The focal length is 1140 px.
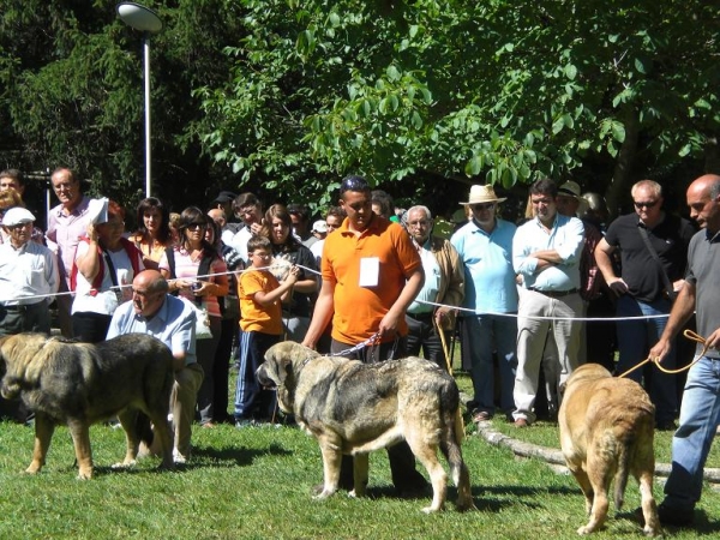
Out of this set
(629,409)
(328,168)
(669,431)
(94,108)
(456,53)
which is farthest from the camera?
(94,108)

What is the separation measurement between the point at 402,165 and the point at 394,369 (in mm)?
10066

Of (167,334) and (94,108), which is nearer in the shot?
(167,334)

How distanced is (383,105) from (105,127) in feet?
44.6

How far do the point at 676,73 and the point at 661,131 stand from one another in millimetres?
648

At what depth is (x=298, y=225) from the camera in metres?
13.4

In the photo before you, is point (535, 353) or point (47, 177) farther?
point (47, 177)

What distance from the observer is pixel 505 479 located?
8406 mm

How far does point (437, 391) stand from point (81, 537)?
228 centimetres

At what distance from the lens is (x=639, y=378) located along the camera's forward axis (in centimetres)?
1080

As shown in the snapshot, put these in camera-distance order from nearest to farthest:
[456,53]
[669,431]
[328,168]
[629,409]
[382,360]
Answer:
1. [629,409]
2. [382,360]
3. [669,431]
4. [456,53]
5. [328,168]

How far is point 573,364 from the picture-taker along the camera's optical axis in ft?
35.9

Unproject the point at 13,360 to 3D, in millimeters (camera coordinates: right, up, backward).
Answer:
(-2490, -652, -8172)

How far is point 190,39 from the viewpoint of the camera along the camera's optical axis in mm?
22969

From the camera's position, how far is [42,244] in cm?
1081

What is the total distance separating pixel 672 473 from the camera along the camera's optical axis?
6.80 m

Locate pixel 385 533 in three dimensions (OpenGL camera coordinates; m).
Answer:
(0.15, -1.53, -6.60)

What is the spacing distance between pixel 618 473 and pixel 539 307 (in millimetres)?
4596

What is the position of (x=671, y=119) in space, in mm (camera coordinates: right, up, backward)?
(3209, 1552, -11711)

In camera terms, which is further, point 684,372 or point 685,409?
point 684,372

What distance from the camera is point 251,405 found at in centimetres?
1088

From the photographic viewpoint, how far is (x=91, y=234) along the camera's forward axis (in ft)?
32.8

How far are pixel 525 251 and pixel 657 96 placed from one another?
2213 mm
